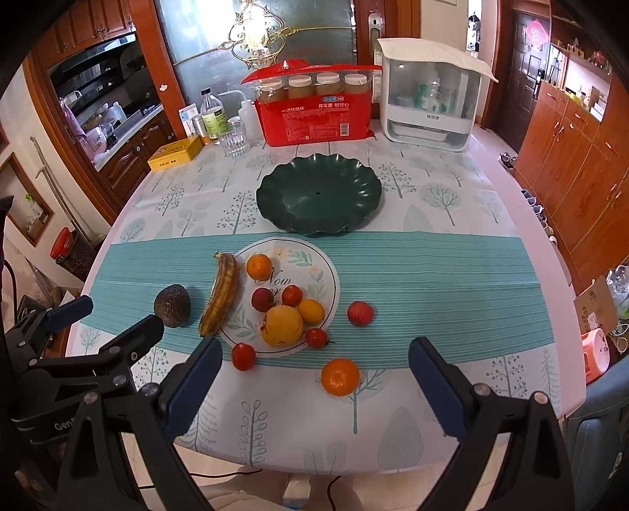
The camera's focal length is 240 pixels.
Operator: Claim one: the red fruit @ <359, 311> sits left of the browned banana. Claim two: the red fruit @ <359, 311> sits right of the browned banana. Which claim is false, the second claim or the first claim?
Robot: the first claim
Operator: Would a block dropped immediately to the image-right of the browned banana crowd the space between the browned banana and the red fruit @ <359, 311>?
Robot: yes
